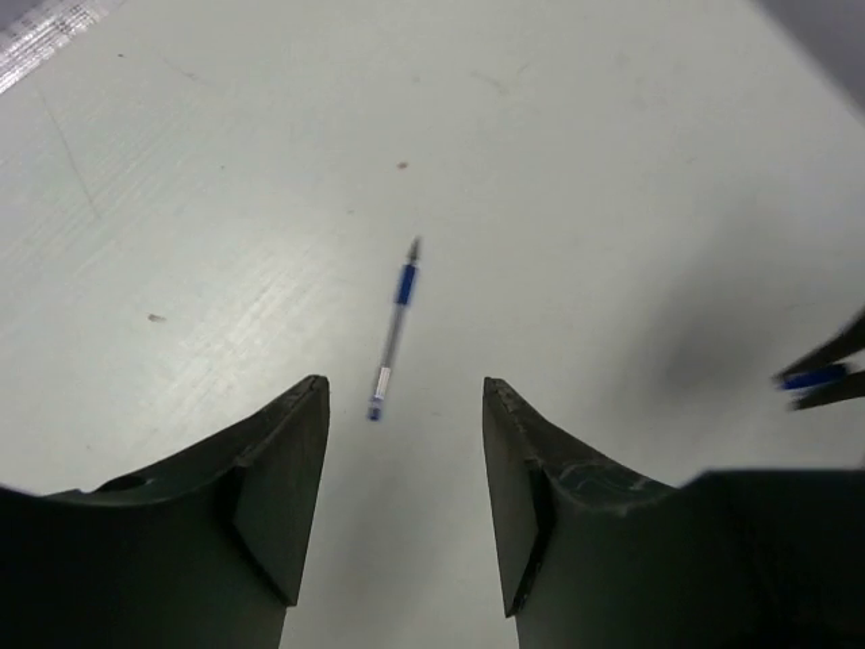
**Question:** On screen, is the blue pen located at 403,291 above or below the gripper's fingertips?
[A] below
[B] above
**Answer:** [B]

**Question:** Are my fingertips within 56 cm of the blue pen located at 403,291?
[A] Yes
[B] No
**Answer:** [A]

